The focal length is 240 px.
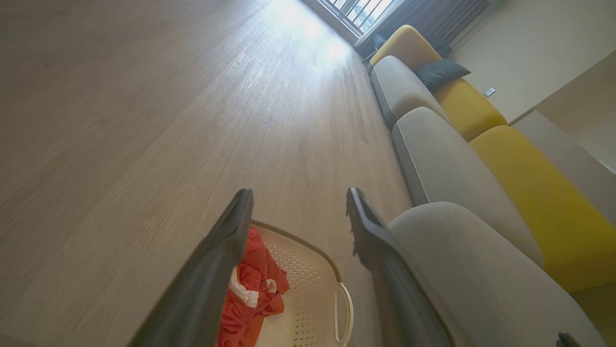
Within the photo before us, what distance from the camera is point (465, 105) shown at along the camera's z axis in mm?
2031

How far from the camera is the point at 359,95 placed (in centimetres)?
205.7

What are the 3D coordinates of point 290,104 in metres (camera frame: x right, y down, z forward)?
(-0.075, -0.310, 1.187)

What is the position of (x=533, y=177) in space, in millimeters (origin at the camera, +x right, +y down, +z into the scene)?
(1397, 68, 1386)

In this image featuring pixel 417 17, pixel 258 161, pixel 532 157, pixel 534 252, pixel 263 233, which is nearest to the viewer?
pixel 263 233

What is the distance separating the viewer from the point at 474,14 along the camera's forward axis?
2.981 m

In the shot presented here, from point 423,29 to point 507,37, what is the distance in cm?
106.4

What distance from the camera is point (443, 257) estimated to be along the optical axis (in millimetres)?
600

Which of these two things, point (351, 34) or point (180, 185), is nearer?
point (180, 185)

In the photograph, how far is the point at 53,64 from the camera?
0.565m

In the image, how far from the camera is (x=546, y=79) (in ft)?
6.207

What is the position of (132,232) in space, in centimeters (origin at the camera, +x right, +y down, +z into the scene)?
(-34.7, 13.3, 46.4)

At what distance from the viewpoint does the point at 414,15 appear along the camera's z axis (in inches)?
123.03

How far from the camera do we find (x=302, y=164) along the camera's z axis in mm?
949

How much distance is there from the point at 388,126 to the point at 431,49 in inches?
52.10

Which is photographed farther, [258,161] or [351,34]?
[351,34]

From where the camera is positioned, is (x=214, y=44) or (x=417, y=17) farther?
(x=417, y=17)

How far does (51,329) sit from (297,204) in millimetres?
594

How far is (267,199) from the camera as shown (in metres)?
0.724

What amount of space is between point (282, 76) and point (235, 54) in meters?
0.278

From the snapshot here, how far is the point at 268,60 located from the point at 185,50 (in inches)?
20.31

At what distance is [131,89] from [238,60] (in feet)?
1.909

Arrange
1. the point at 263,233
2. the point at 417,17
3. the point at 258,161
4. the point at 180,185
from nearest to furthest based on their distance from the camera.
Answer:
the point at 263,233
the point at 180,185
the point at 258,161
the point at 417,17
